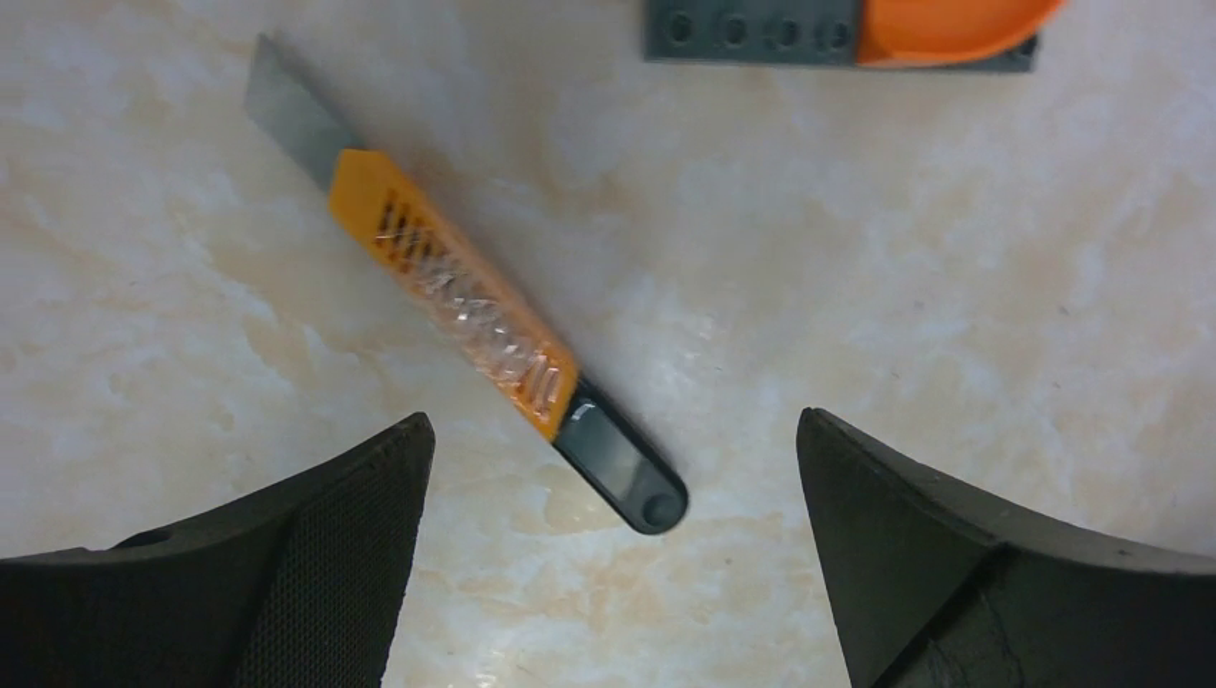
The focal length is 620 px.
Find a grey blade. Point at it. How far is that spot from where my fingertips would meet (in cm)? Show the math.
Where the fingertips would meet: pixel (618, 424), depth ≈ 14.9 cm
Grey blade: pixel (306, 128), depth ≈ 17.4 cm
Ahead = object depth - fingertip depth = 17.4 - 14.9 = 2.5 cm
Right of the fingertips ≈ -8.9 cm
Down from the fingertips ≈ -8.1 cm
Straight-line distance = √(ahead² + right² + down²) = √(2.5² + (-8.9)² + (-8.1)²) = 12.3 cm
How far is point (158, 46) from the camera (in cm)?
16.3
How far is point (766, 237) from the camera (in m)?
0.21
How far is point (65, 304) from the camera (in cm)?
17.9
